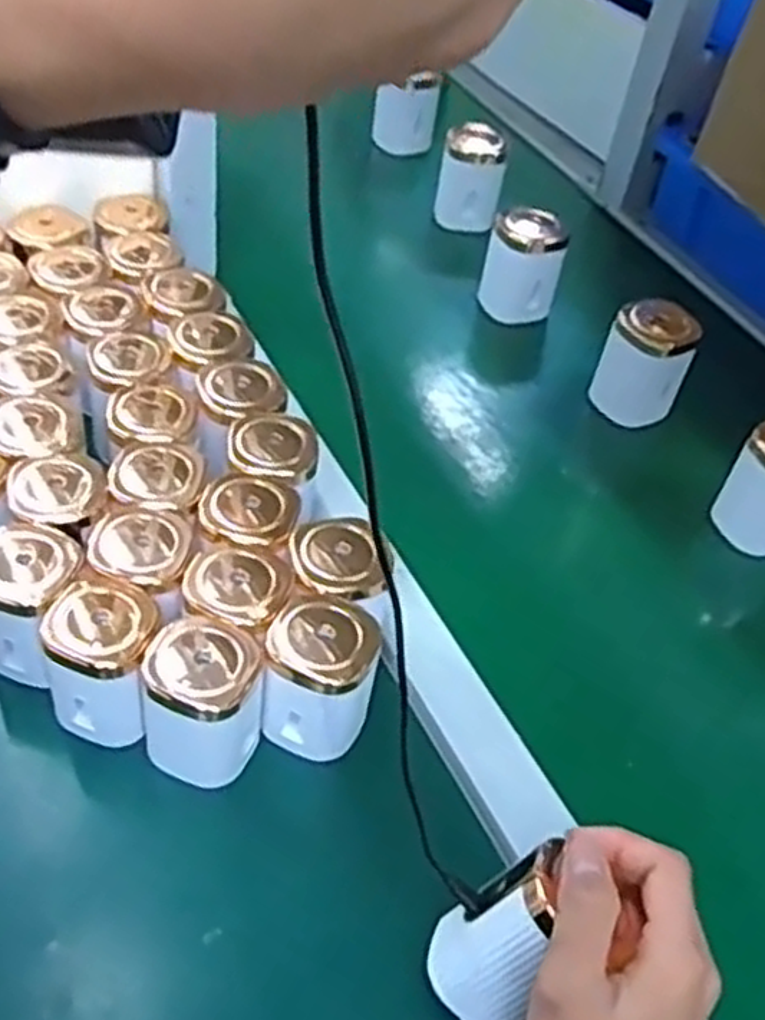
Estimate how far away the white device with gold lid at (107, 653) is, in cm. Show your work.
Edge pixels: (100, 577), (100, 746)
Physical span ≈ 8.7 cm
Span in pixels = 746 - 577 = 169 px
Focal length ≈ 980 px
Depth = focal length * physical span / span in pixels = 980 * 8.7 / 169 = 50.4 cm
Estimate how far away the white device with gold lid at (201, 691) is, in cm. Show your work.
Edge pixels: (203, 617), (203, 789)
Physical span ≈ 8.8 cm
Span in pixels = 789 - 617 = 172 px
Depth = focal length * physical span / span in pixels = 980 * 8.8 / 172 = 50.1 cm
